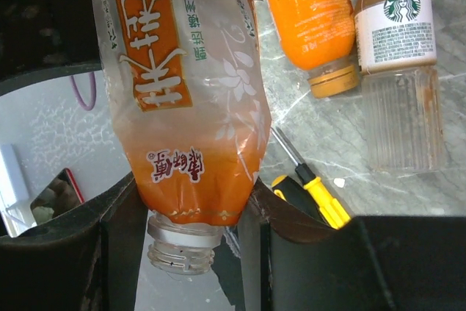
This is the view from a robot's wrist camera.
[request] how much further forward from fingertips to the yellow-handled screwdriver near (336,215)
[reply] roughly 51 mm
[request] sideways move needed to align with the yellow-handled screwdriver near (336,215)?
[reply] right: 127 mm
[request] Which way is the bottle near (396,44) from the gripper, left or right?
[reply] right
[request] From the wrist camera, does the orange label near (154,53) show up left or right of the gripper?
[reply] left
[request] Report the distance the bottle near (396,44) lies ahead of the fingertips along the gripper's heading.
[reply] roughly 114 mm
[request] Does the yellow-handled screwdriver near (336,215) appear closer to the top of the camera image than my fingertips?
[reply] no
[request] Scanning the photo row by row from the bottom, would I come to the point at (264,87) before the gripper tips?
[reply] no
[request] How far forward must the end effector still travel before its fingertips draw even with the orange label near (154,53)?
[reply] roughly 7 mm
